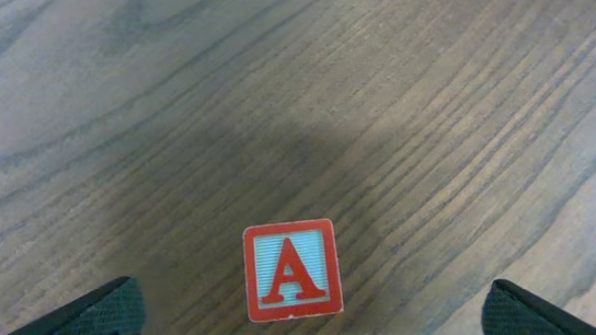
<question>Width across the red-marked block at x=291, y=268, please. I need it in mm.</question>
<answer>30 mm</answer>
